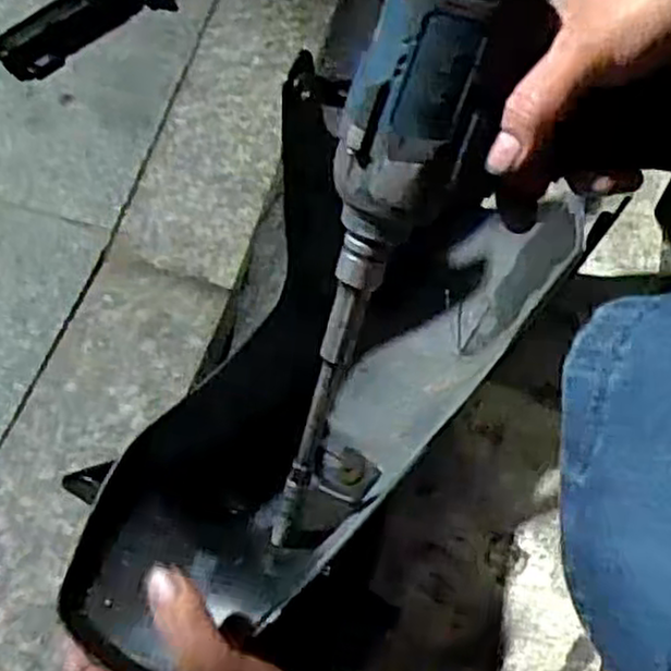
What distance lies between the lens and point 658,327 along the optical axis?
7.69 inches

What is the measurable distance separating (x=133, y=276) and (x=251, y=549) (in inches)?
10.65

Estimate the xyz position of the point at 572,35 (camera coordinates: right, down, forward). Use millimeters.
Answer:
(98, -124, 329)

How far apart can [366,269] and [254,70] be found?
387 mm

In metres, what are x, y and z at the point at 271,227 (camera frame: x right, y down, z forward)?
(-0.052, -0.089, 0.661)

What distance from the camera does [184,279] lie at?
25.33 inches

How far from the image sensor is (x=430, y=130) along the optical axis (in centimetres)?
34.4

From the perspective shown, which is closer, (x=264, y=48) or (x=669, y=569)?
(x=669, y=569)

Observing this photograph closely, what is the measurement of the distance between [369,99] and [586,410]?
0.189m

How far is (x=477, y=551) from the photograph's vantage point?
1.754ft

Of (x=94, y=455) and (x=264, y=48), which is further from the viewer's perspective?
(x=264, y=48)

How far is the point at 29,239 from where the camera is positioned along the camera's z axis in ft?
2.151

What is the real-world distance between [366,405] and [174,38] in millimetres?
387

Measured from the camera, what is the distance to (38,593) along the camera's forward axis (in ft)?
1.716

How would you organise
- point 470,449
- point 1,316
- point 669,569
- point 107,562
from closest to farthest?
point 669,569, point 107,562, point 470,449, point 1,316

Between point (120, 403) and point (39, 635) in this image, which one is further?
point (120, 403)

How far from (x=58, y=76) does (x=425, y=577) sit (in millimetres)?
519

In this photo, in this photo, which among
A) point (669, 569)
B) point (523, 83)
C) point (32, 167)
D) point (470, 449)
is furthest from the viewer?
point (32, 167)

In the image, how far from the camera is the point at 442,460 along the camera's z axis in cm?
55.7

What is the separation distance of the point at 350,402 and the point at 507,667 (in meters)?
0.201

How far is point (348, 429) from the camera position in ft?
1.841

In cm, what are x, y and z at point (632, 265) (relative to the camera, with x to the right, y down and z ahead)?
(22.6, -5.3, 60.4)

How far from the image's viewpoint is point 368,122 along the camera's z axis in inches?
13.66
